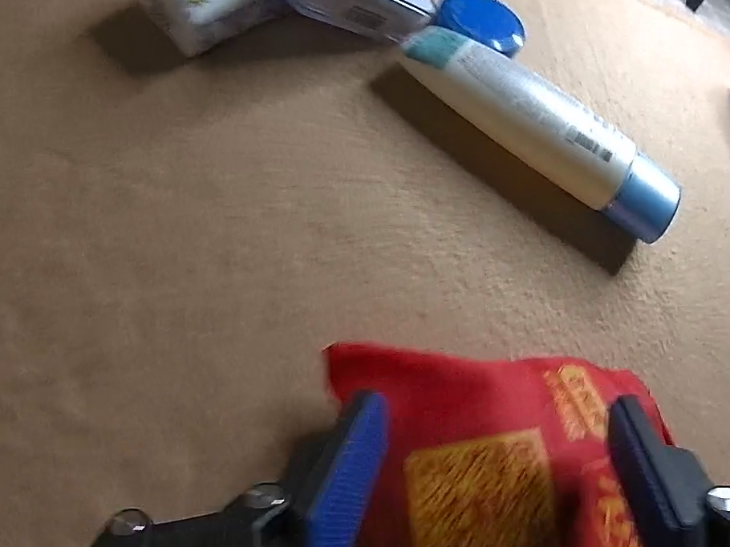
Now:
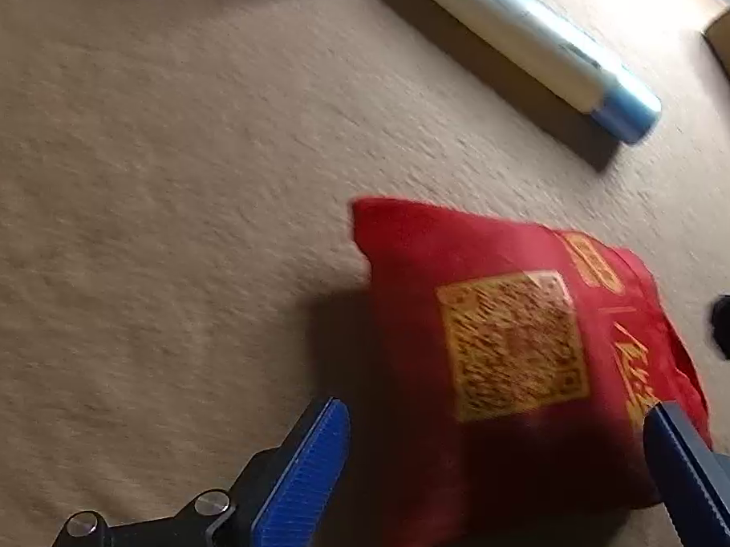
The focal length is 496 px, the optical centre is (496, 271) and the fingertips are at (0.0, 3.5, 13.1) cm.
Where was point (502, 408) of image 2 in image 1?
out of view
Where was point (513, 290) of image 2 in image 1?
[484, 457]
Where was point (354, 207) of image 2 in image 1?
[328, 353]
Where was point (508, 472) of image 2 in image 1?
out of view
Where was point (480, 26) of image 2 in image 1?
[479, 119]
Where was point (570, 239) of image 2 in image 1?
[564, 373]
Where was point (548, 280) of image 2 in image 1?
[523, 443]
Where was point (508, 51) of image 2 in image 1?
[510, 145]
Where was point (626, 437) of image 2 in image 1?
out of view
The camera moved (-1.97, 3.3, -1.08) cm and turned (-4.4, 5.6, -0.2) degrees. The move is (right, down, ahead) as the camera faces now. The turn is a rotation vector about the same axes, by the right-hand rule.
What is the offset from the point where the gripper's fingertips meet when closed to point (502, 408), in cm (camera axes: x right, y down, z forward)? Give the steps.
Match in image 1: out of view, so can't triangulate
Depth ≈ 12.5 cm
Right of the camera ≈ 0.1 cm
Down from the camera ≈ 3.6 cm
Offset = (right, down, depth) - fingertips = (0.1, 3.6, 12.5) - (0.0, 3.5, 13.1) = (0.1, 0.1, -0.6) cm
Would the fingertips close on that exact spot? yes
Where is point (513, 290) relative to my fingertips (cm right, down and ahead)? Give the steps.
Match in image 1: (484, 457)
Lens distortion: small
With the camera's turn undone = (484, 457) rotated by (4.4, -5.6, 0.2) degrees = (436, 416)
Parallax in y = 416 - 290 = 126 px
Pixels from centre = 416 - 271 = 145 px
Depth = (focal length × move down - pixels from centre × move ahead) / parallax = (496 × 3.3 - 145 × (-1.08)) / 126 = (1636.8 - (-156.6)) / 126 = 1793.4 / 126 = 14.2 cm
Right of the camera = (x - centre x) × depth / focal length = (513 - 496) × 14.2 / 496 = 0.5 cm
Down from the camera = (y - centre y) × depth / focal length = (290 - 271) × 14.2 / 496 = 0.5 cm
Offset = (right, down, depth) - fingertips = (0.5, 0.5, 14.2) - (0.0, 3.5, 13.1) = (0.5, -3.0, 1.1) cm
Would the fingertips close on that exact spot? no
